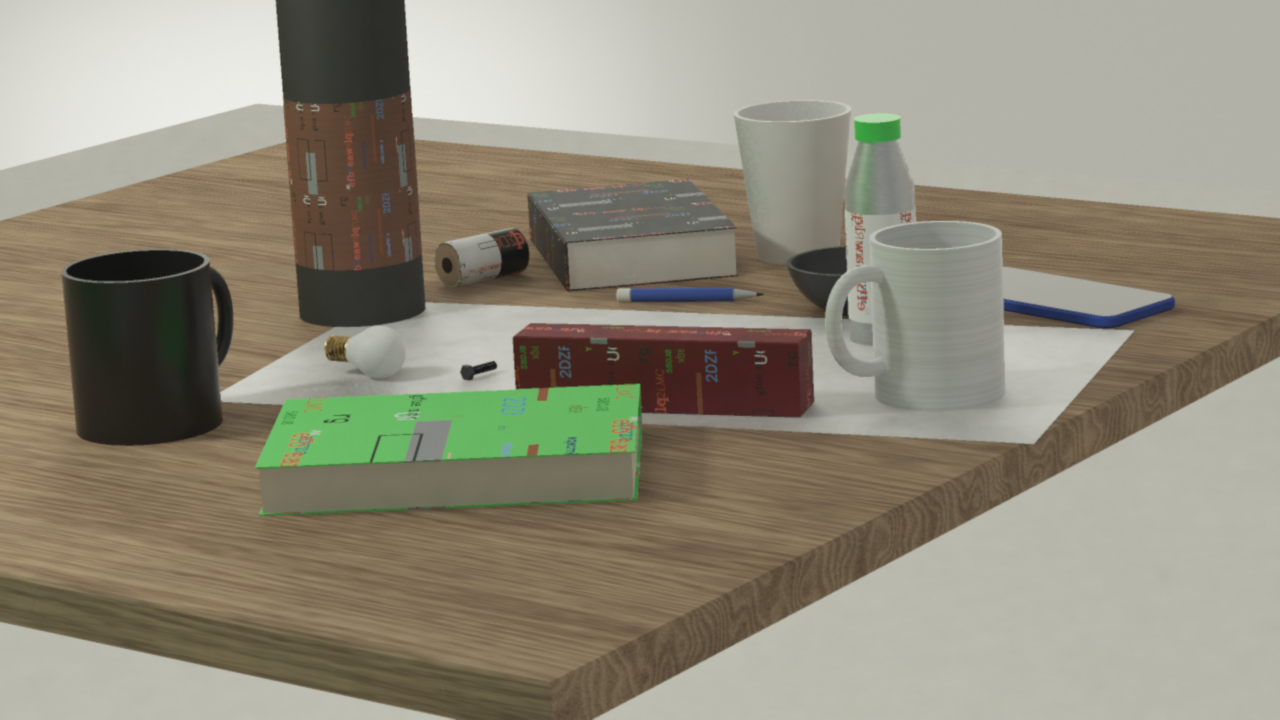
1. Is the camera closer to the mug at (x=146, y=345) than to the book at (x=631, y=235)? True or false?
True
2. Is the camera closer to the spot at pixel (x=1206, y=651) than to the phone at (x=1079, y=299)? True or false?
False
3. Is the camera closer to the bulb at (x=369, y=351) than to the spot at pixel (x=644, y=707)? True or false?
True
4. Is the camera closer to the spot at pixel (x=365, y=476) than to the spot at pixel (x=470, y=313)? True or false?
True
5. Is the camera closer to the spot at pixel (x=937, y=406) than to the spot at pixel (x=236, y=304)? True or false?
True
